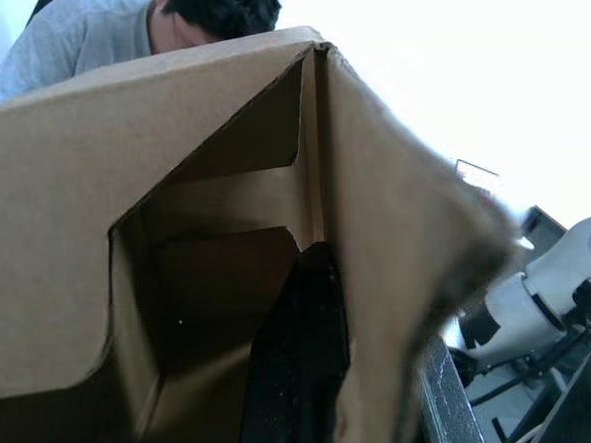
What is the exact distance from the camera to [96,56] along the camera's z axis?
73.0 centimetres

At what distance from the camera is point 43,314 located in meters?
0.05

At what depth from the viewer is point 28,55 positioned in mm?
750

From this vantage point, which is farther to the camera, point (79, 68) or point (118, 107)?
point (79, 68)

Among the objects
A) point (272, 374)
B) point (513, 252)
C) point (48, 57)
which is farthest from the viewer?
point (48, 57)

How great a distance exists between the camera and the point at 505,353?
0.34 metres

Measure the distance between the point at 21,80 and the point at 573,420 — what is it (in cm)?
96.9

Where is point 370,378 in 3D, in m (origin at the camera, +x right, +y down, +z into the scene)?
(0.012, 0.024, 0.061)

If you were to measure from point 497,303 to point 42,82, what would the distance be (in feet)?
2.71

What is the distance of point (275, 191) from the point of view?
0.426 feet

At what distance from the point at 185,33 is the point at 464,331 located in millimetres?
615

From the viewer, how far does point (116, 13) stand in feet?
2.43

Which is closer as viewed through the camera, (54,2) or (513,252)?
(513,252)

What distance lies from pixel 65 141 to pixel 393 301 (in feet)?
0.16

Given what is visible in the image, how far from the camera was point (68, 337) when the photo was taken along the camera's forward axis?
0.05 meters

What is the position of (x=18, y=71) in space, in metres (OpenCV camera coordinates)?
(-0.535, -0.289, 0.756)

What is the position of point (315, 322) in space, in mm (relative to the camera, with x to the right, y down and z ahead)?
(3, 17, 65)

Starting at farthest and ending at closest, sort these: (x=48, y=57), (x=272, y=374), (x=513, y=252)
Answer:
(x=48, y=57) → (x=272, y=374) → (x=513, y=252)

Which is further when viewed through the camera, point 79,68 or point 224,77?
point 79,68

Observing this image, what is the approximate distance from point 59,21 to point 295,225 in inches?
33.24

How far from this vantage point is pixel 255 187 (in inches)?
4.95

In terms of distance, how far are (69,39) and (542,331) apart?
2.808 feet

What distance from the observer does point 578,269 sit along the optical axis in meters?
0.31
